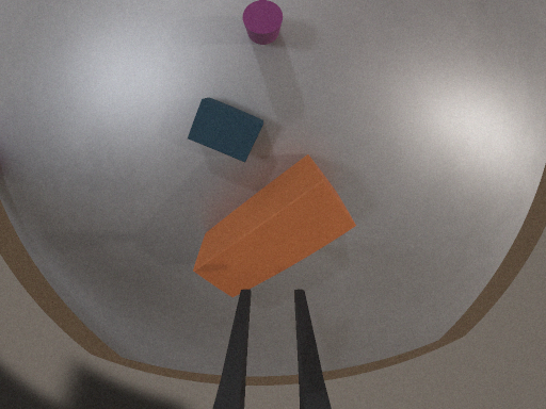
So which is further, the cylinder at (262, 21) or the block at (273, 230)?

block

Could you check if the surface at (272, 137) is closer to the camera than 9 in?

Yep.

Looking at this photo, what's the depth of the surface at (460, 180) in inches? Number only.

7.6

Report the point-to-point distance between the block at (273, 230) and the surface at (438, 133). Measure in inches. Number only.

7.3

Estimate the distance that separates the cylinder at (262, 21) and the surface at (218, 163). Measure in inches. Number only.

4.6

Camera distance of the surface at (162, 97) in inches? Number only.

5.9

what is distance of the surface at (438, 133) to the camera
Measure in inches. Number only.

6.6

how far is the surface at (22, 175) from the surface at (272, 137) in real life
Measure in inches. Number only.

13.9

